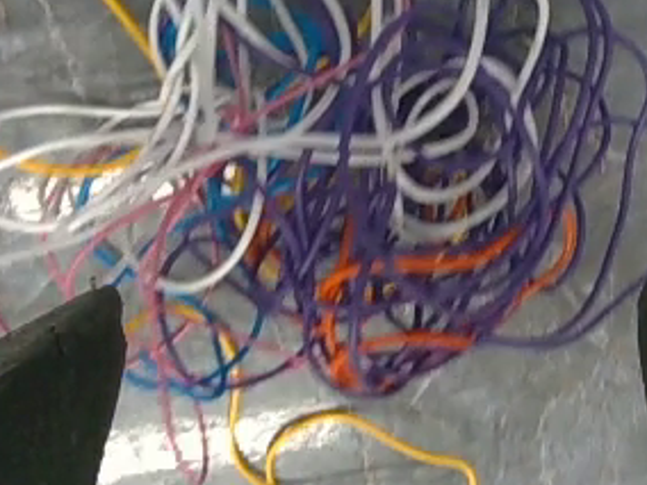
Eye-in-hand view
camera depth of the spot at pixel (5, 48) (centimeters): 21.0
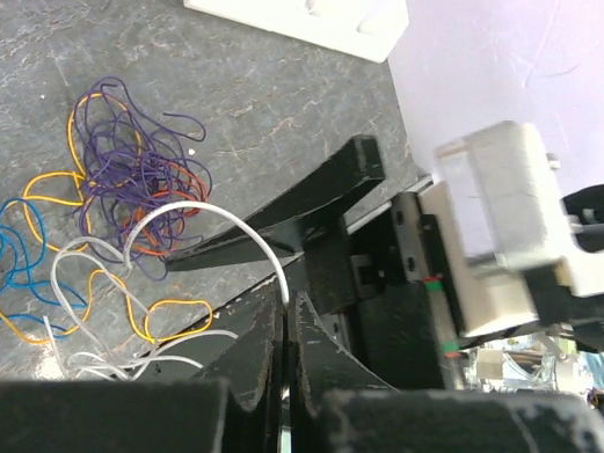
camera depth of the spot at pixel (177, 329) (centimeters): 40.4
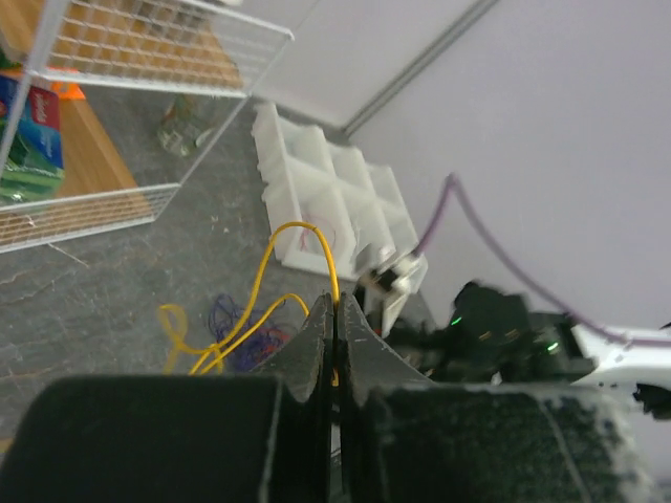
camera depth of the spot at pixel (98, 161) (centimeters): 51.3
